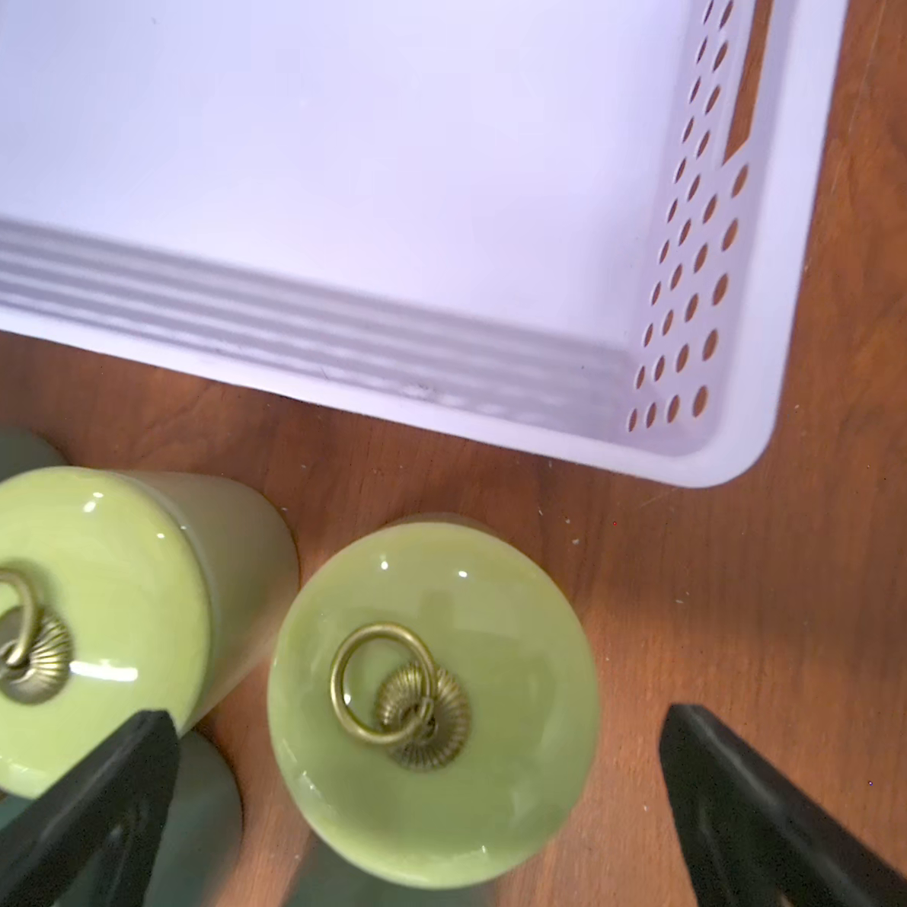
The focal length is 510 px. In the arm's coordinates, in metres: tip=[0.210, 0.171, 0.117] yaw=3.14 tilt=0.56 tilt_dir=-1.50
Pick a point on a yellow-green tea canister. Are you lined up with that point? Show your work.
Yellow-green tea canister: at (473, 602)
Spot straight below the gripper: (431, 713)
Error right in the picture ≈ 0.009 m
Error up in the picture ≈ 0.021 m
Picture right, in the arm's axes = (cos(yaw), sin(yaw)) = (cos(3.14), sin(3.14)) = (-1.000, 0.002)
Picture up, in the arm's axes = (-sin(yaw), cos(yaw)) = (-0.002, -1.000)
Move = error right * picture right + error up * picture up = 0.009 * (-1.000, 0.002) + 0.021 * (-0.002, -1.000) = (-0.009, -0.021) m
Goal = tip + move = (0.210, 0.171) + (-0.009, -0.021) = (0.201, 0.150) m
Distance to move = sqrt((-0.009)^2 + (-0.021)^2) = 0.023 m
Lined up (within 0.02 m)? 0.023 >= 0.02, so no
